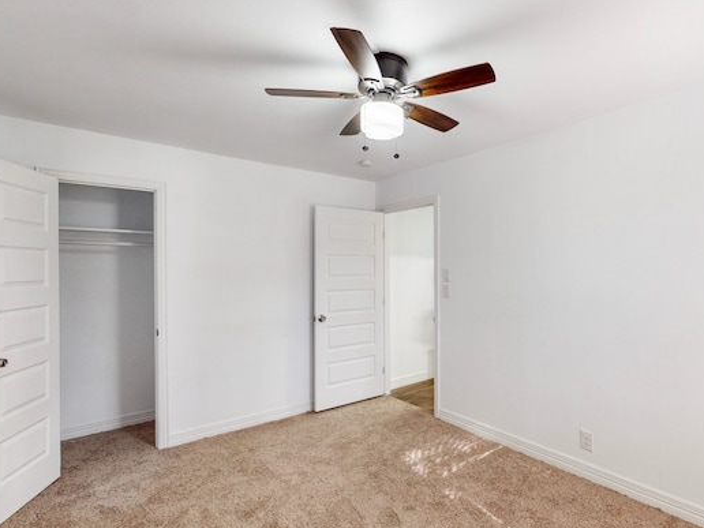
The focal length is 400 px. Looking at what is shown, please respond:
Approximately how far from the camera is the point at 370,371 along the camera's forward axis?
4.28m

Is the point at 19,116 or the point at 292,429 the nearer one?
the point at 19,116

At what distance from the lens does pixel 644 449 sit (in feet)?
7.87

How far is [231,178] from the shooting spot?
3.51 meters

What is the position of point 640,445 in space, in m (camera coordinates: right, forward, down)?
(1.75, 2.41, 1.10)

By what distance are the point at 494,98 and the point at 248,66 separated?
54.7 inches

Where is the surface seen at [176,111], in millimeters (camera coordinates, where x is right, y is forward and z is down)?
(-1102, 2516, -960)

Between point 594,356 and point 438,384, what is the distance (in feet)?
4.72

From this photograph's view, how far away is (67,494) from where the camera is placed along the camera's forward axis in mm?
2505

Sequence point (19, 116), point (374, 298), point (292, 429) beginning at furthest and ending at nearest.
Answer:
point (374, 298) > point (292, 429) > point (19, 116)

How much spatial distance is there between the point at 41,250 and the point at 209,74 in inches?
63.4

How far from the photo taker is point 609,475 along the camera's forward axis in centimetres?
254

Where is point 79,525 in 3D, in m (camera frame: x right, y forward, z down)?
(-1.49, 2.19, 1.44)

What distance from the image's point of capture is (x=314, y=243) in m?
3.90

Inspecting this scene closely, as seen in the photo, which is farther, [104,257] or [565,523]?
[104,257]

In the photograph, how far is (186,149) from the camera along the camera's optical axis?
3.29 m

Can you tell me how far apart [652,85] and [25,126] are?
385 cm

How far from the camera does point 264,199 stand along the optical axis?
3697mm

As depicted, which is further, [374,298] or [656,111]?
[374,298]

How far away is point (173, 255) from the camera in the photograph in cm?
322

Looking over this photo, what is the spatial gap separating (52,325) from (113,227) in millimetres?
1248

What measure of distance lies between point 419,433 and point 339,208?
2.23 metres

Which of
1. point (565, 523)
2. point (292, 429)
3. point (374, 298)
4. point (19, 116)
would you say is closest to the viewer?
point (565, 523)
